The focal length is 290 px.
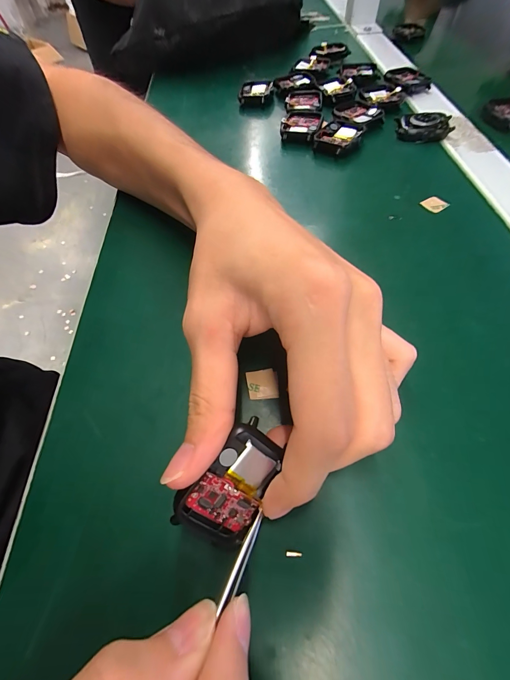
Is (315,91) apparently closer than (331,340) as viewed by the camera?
No

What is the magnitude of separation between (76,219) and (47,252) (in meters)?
0.259

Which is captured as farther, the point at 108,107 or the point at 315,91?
the point at 315,91

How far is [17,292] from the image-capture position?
1.216 metres

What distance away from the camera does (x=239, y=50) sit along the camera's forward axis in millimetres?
368

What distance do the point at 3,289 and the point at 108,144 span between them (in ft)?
4.590

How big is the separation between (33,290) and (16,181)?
4.155 feet

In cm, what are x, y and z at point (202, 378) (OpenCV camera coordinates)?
(-2.0, 1.5, 11.2)

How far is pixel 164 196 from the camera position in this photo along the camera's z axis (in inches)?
7.27

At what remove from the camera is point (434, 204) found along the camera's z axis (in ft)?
0.717

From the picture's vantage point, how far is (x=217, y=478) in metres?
0.112

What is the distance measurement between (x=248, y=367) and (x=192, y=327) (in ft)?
0.166

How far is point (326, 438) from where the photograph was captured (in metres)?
0.087

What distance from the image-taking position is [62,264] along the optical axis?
1.294 meters

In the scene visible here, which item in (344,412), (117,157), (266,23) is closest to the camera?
(344,412)

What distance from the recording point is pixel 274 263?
0.344 ft

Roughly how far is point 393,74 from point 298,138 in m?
0.154

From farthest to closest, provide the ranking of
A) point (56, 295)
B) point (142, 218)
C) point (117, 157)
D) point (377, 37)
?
point (56, 295) → point (377, 37) → point (142, 218) → point (117, 157)

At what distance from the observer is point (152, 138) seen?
0.595ft

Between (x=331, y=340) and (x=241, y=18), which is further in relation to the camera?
(x=241, y=18)

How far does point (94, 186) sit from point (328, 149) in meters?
1.747

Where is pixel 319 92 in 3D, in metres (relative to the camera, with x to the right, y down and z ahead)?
(0.070, -0.269, 0.312)

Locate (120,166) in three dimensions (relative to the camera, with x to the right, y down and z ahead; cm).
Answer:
(-9.9, -12.8, 21.2)
